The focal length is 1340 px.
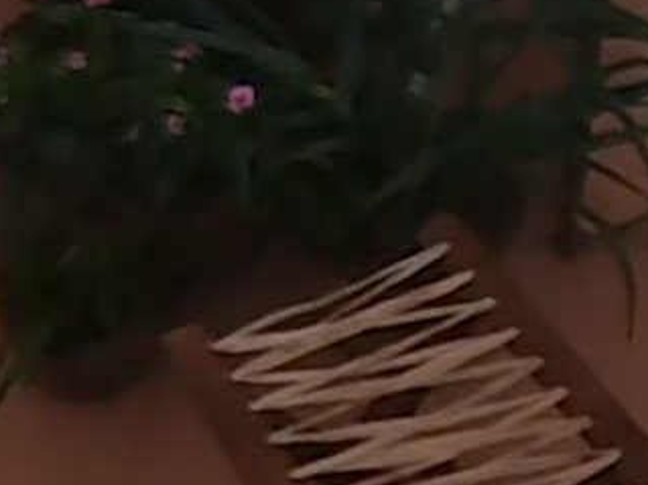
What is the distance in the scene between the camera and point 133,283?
4.957 ft

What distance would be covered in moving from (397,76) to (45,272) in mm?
452

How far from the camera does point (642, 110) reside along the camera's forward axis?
1.215m

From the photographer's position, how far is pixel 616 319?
71.13 inches

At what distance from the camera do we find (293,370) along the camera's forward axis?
3.553 ft

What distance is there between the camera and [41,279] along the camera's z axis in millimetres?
1475

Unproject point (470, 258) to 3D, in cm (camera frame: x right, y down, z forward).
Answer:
(12.5, 1.4, 114.4)

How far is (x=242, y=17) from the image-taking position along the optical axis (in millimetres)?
1314

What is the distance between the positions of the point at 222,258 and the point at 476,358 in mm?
521

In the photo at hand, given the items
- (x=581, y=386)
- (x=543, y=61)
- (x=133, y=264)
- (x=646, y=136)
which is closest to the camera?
(x=581, y=386)

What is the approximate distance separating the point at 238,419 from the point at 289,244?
491 mm

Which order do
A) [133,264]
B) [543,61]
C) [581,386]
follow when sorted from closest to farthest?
[581,386], [543,61], [133,264]

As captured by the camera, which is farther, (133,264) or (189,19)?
(133,264)

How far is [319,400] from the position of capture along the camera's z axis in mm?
1067

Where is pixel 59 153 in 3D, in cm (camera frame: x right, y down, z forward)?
(-28.5, -9.6, 144.8)

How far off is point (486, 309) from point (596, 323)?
2.417 feet

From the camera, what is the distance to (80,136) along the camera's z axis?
4.669 ft

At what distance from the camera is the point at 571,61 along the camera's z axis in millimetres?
1364

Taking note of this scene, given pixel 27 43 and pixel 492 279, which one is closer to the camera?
pixel 492 279

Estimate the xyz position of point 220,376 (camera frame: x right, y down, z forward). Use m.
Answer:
(-0.083, 0.108, 1.080)

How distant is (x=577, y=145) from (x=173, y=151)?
1.293ft

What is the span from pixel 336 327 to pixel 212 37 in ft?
1.046
